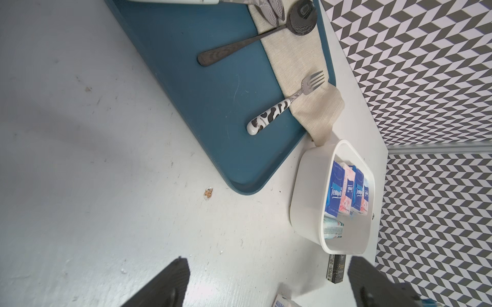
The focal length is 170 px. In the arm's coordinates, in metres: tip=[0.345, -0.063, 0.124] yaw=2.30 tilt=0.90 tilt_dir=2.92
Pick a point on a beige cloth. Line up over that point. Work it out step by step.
Beige cloth: at (294, 52)
Where the gripper would land: (180, 217)
Offset right in the image ≈ 0.160 m
Offset up in the image ≈ 0.207 m
Image right, in the arm's axes = (cos(yaw), sin(yaw)) = (cos(2.30), sin(2.30)) = (-0.666, 0.746)
Image up, in the arm's axes = (-sin(yaw), cos(yaw)) = (-0.746, -0.666)
Move = offset right * image right + offset up * image up = 0.160 * (-0.666, 0.746) + 0.207 * (-0.746, -0.666) = (-0.261, -0.019) m
Goal = tip + move = (0.345, -0.063) + (-0.261, -0.019) = (0.084, -0.082) m
Length of the move = sqrt((-0.261)^2 + (-0.019)^2) = 0.262 m
Lined up before moving (within 0.02 m)? 0.262 >= 0.02, so no
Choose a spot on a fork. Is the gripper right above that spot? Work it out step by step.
Fork: at (311, 82)
Where the gripper would land: (180, 217)
Offset right in the image ≈ 0.203 m
Offset up in the image ≈ 0.176 m
Image right, in the arm's axes = (cos(yaw), sin(yaw)) = (cos(2.30), sin(2.30)) = (-0.666, 0.746)
Image up, in the arm's axes = (-sin(yaw), cos(yaw)) = (-0.746, -0.666)
Move = offset right * image right + offset up * image up = 0.203 * (-0.666, 0.746) + 0.176 * (-0.746, -0.666) = (-0.266, 0.034) m
Goal = tip + move = (0.345, -0.063) + (-0.266, 0.034) = (0.079, -0.029) m
Length of the move = sqrt((-0.266)^2 + 0.034^2) = 0.268 m
Lined up (within 0.02 m)? 0.268 >= 0.02, so no
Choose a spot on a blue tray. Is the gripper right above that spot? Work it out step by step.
Blue tray: at (219, 95)
Where the gripper would land: (180, 217)
Offset right in the image ≈ 0.039 m
Offset up in the image ≈ 0.120 m
Image right, in the arm's axes = (cos(yaw), sin(yaw)) = (cos(2.30), sin(2.30)) = (-0.666, 0.746)
Image up, in the arm's axes = (-sin(yaw), cos(yaw)) = (-0.746, -0.666)
Move = offset right * image right + offset up * image up = 0.039 * (-0.666, 0.746) + 0.120 * (-0.746, -0.666) = (-0.115, -0.051) m
Goal = tip + move = (0.345, -0.063) + (-0.115, -0.051) = (0.230, -0.114) m
Length of the move = sqrt((-0.115)^2 + (-0.051)^2) = 0.126 m
Lined up (within 0.02 m)? 0.126 >= 0.02, so no
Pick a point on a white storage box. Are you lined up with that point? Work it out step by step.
White storage box: at (308, 204)
Where the gripper would land: (180, 217)
Offset right in the image ≈ 0.163 m
Offset up in the image ≈ -0.006 m, after correcting for the viewing angle (in raw pixels, the point is above the landing spot)
Image right, in the arm's axes = (cos(yaw), sin(yaw)) = (cos(2.30), sin(2.30)) = (-0.666, 0.746)
Image up, in the arm's axes = (-sin(yaw), cos(yaw)) = (-0.746, -0.666)
Move = offset right * image right + offset up * image up = 0.163 * (-0.666, 0.746) + (-0.006) * (-0.746, -0.666) = (-0.104, 0.126) m
Goal = tip + move = (0.345, -0.063) + (-0.104, 0.126) = (0.241, 0.063) m
Length of the move = sqrt((-0.104)^2 + 0.126^2) = 0.163 m
Lined up (within 0.02 m)? 0.163 >= 0.02, so no
